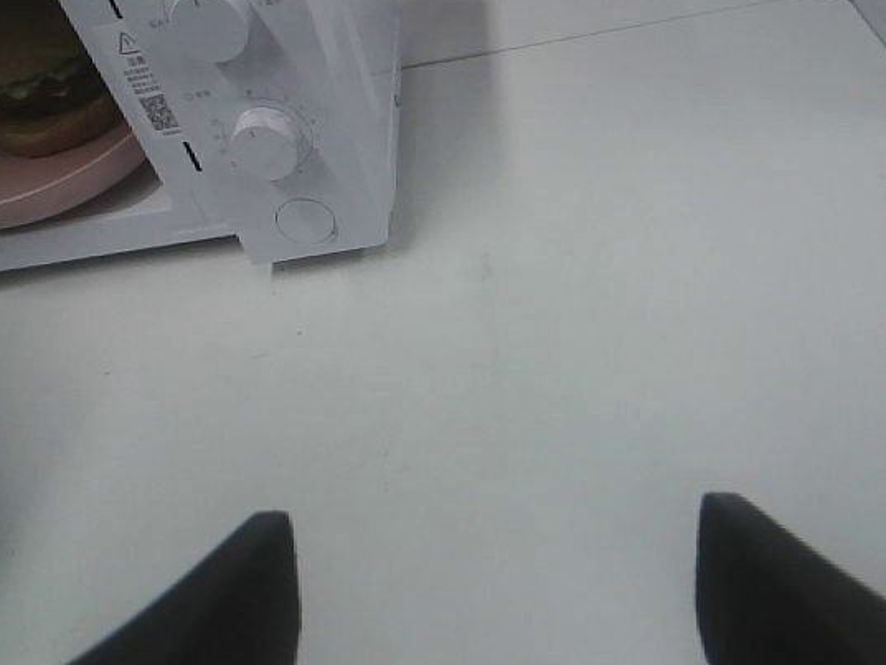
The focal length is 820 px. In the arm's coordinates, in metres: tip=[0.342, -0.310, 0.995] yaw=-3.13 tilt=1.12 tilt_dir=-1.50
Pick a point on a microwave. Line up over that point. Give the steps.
Microwave: at (256, 86)
Spot straight below the gripper: below the image
Error right in the image ~ -0.124 m
Error up in the image ~ 0.336 m
Image right, in the arm's axes = (cos(yaw), sin(yaw)) = (cos(-3.13), sin(-3.13)) = (-1.000, -0.012)
Image up, in the arm's axes = (-sin(yaw), cos(yaw)) = (0.012, -1.000)
Move = error right * image right + error up * image up = -0.124 * (-1.000, -0.012) + 0.336 * (0.012, -1.000) = (0.128, -0.335) m
Target = tip + move = (0.342, -0.310) + (0.128, -0.335) = (0.470, -0.645) m
Distance to move = sqrt(0.128**2 + (-0.335)**2) = 0.359 m
Lined up already (within 0.02 m)? 0.359 >= 0.02, so no
